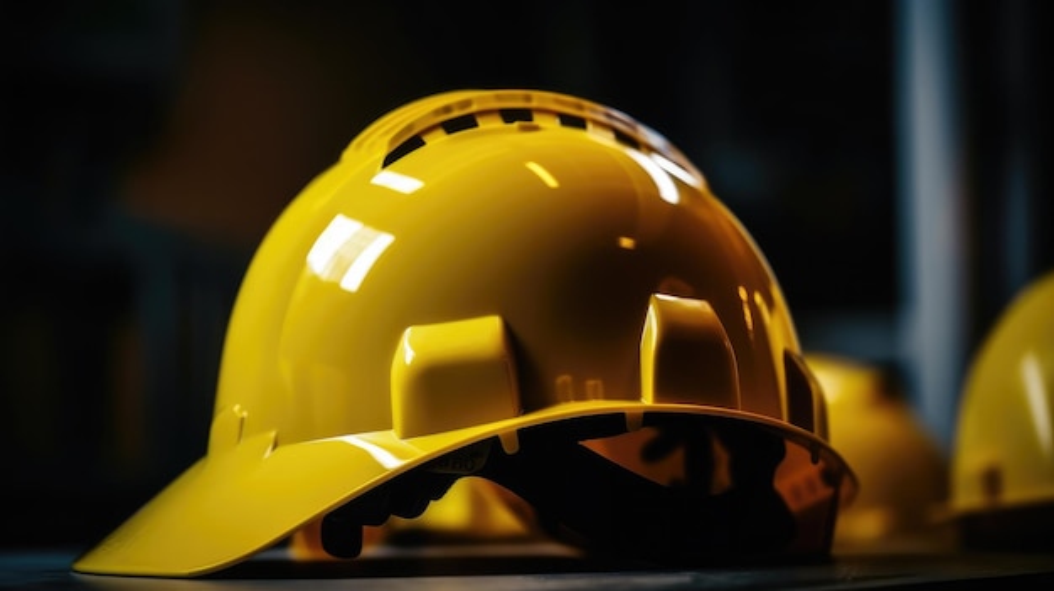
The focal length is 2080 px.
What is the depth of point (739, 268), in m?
0.828
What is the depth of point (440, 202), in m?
0.797
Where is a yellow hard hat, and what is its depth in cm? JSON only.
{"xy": [505, 352], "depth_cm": 75.7}
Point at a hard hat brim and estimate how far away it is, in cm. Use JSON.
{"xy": [322, 482], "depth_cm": 74.8}
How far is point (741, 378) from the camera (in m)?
0.806
